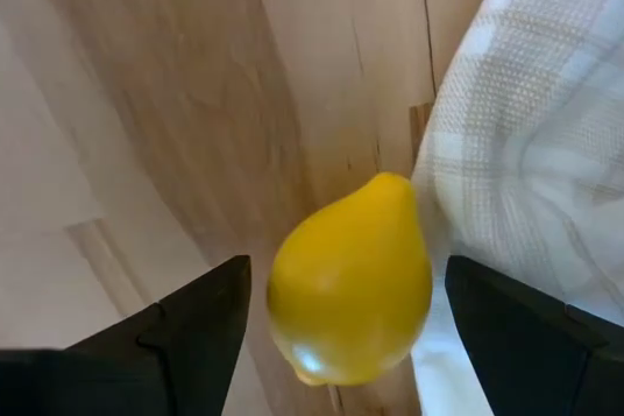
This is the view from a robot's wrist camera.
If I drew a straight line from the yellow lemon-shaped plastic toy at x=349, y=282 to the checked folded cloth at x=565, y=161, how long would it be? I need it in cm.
The distance is about 7.3 centimetres.
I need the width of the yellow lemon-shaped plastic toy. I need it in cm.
About 4.4 centimetres.
